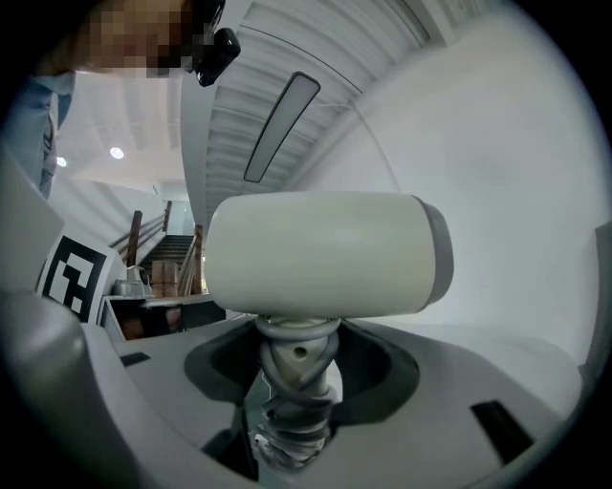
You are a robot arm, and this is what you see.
What's the z-distance of the barrel seen at (325,253) from the camera?
57 millimeters.

From where the camera stands, is the point at (223,123) or the point at (381,187) closer?
The point at (381,187).

what depth is the point at (316,123) at
1270 millimeters.

How far would I have to move to get from the barrel seen at (325,253) to the point at (391,173) in a straight line?
1041 millimeters.

Given the point at (355,151) and the point at (267,158), return the one closer to the camera.
The point at (355,151).

dist the point at (381,187) to the point at (267,158)?
1063 millimeters.

How far is the point at (391,173) from me, looking through this camera?
809 millimeters.

